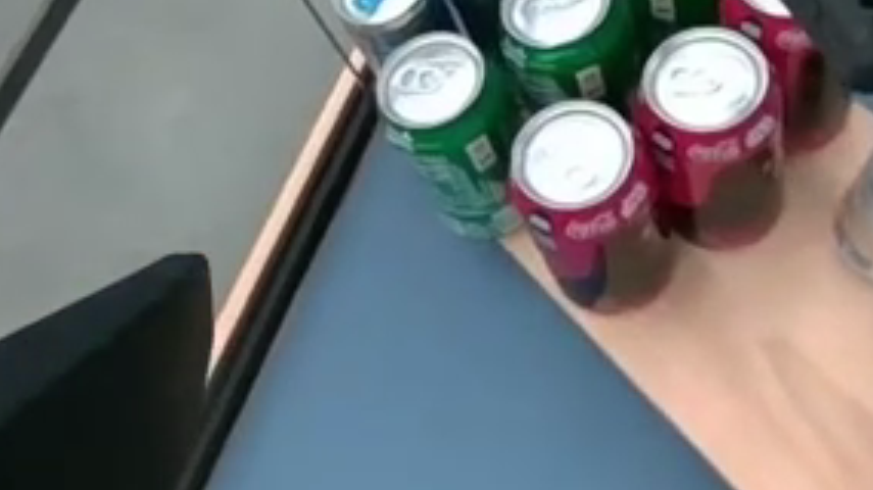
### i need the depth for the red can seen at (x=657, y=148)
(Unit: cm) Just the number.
45.5

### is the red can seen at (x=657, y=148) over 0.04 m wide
yes

